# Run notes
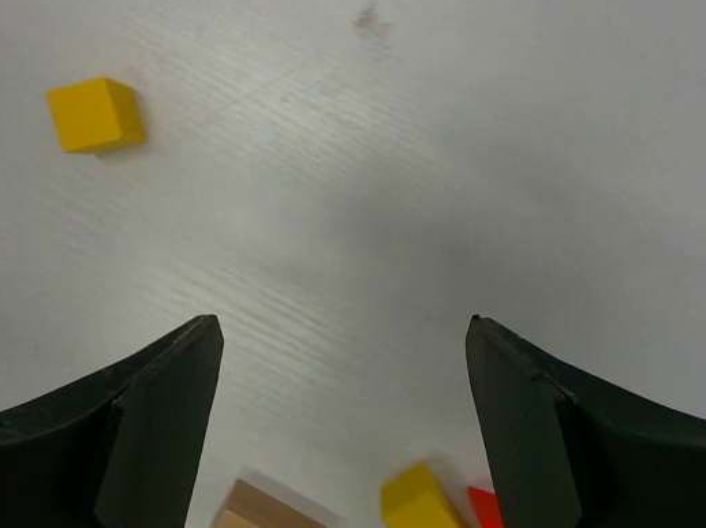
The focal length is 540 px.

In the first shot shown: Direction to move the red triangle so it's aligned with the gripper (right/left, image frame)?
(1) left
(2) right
1
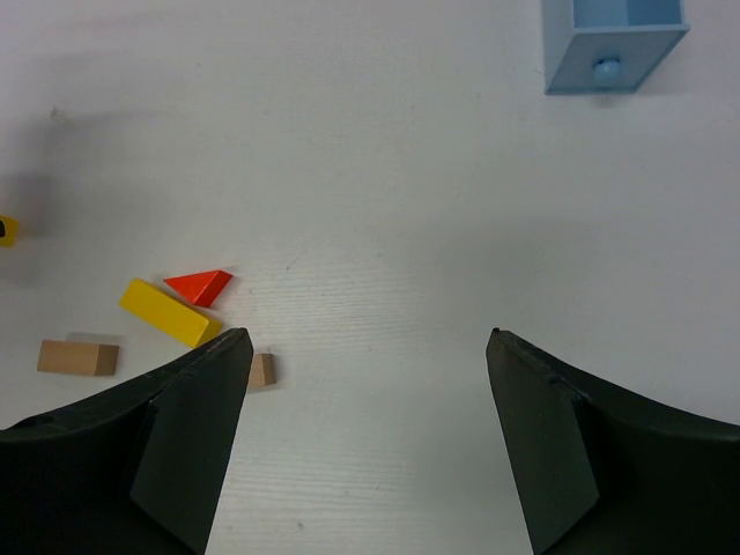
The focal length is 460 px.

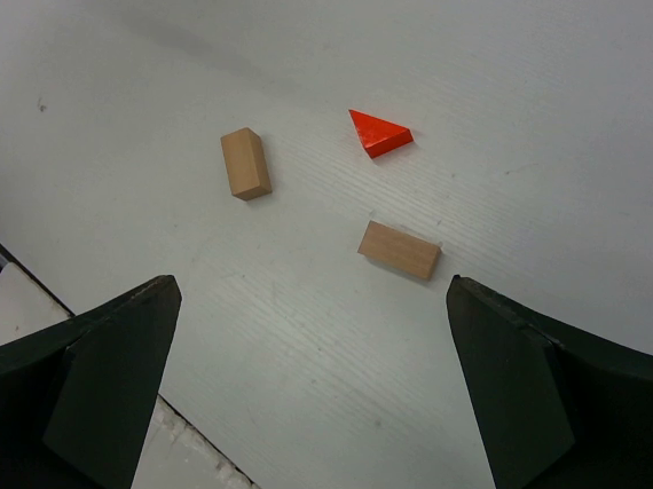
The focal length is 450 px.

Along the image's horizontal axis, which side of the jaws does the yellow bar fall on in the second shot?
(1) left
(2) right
1
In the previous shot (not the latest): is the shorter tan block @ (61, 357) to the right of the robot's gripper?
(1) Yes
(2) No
2
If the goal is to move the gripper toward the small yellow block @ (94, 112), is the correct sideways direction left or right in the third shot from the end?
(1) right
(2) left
2
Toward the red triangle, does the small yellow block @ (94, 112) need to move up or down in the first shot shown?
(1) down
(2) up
1
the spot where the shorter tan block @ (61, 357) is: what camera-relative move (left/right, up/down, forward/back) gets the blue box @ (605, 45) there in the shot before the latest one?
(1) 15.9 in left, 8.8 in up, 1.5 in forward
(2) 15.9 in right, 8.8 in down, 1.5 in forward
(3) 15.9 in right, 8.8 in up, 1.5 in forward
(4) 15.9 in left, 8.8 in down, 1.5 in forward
4
